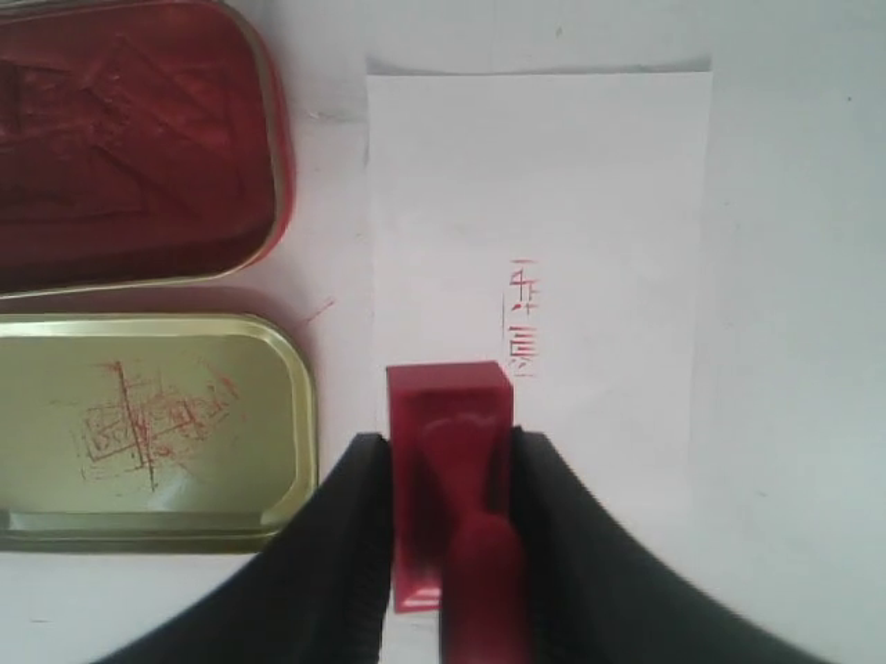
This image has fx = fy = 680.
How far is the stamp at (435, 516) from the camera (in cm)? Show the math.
Actual size ~ 1.8 cm
Edge pixels: (395, 519), (509, 511)
Size in the image = sqrt((509 - 395)**2 + (519 - 511)**2) = 114 px
Distance = focal length * actual size / size in the image = 680 * 1.8 / 114 = 10.7 cm
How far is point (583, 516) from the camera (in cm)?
8.7
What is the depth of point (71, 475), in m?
0.24
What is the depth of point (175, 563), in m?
0.25
